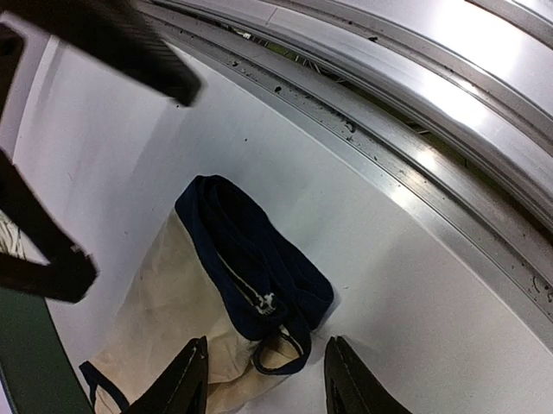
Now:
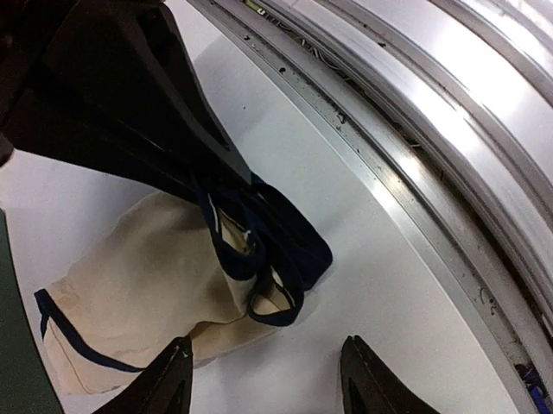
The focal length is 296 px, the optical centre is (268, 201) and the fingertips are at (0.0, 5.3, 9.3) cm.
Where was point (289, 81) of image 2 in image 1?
[287, 100]
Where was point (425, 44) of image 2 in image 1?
[419, 26]
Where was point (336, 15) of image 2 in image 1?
[317, 20]
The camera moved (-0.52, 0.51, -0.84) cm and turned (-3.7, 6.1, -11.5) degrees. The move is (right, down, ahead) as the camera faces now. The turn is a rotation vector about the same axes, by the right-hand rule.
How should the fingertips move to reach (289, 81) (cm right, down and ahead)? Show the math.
Match in image 1: (287, 100)
Lens distortion: small
Without the rotation = (287, 100) rotated by (3.7, -6.1, 11.5) degrees = (278, 82)
Parallax in x = 278 - 289 = -11 px
Pixels from centre = 278 - 268 = 10 px
Depth = (focal length * move right - pixels from centre * move ahead) / parallax = (296 * (-0.52) - 10 * (-0.84)) / (-11) = (-153.92 - (-8.4)) / (-11) = -145.52 / (-11) = 13.2 cm
Right of the camera: about 1.0 cm
Down from the camera: about -5.8 cm
From the fingertips = (right, down, depth) - fingertips = (1.0, -5.8, 13.2) - (0.0, 5.3, 9.3) = (1.0, -11.1, 3.9) cm
Between the fingers? no
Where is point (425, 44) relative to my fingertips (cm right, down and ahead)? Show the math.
Match in image 1: (419, 26)
Lens distortion: too large to triangulate
Estimated depth: about 8.2 cm
Right of the camera: about 5.5 cm
Down from the camera: about -5.5 cm
From the fingertips = (right, down, depth) - fingertips = (5.5, -5.5, 8.2) - (0.0, 5.3, 9.3) = (5.5, -10.8, -1.1) cm
Between the fingers? no
